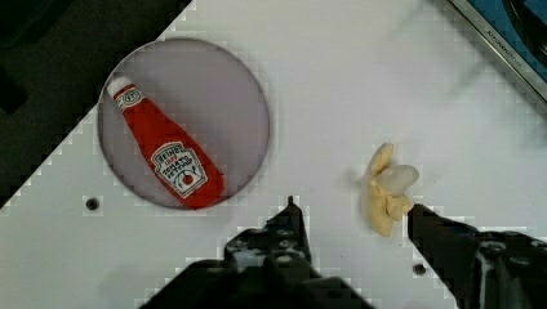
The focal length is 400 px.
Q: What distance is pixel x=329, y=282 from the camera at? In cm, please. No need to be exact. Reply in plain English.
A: The range from the camera to pixel x=329, y=282 is 9cm.
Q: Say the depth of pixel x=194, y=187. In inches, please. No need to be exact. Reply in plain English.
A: Pixel x=194, y=187 lies at roughly 20in from the camera.
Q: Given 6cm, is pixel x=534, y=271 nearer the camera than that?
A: No.
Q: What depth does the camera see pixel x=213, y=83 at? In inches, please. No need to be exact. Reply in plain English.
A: Pixel x=213, y=83 sits 22in from the camera.
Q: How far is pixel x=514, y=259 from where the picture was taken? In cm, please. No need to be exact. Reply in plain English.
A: Pixel x=514, y=259 has a depth from the camera of 11cm.
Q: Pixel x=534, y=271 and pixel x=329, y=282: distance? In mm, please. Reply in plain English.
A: Pixel x=329, y=282 lies at a distance from pixel x=534, y=271 of about 58mm.
